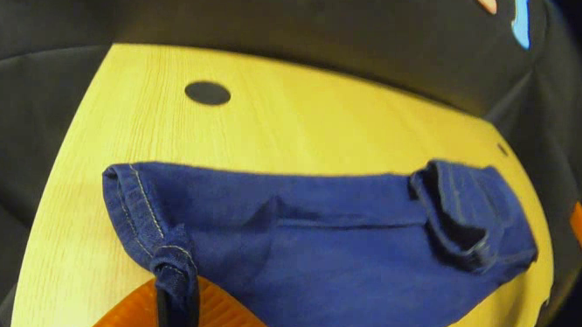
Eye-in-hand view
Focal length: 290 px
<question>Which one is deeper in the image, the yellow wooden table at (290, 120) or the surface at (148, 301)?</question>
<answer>yellow wooden table at (290, 120)</answer>
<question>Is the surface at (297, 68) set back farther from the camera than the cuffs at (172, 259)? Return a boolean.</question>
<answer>True</answer>
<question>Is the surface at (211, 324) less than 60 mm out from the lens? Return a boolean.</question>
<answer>False</answer>
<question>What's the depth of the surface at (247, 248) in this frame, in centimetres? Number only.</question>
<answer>17.3</answer>
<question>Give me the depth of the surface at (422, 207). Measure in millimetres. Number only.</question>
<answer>277</answer>
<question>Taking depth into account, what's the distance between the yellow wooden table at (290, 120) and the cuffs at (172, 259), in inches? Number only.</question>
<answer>9.4</answer>
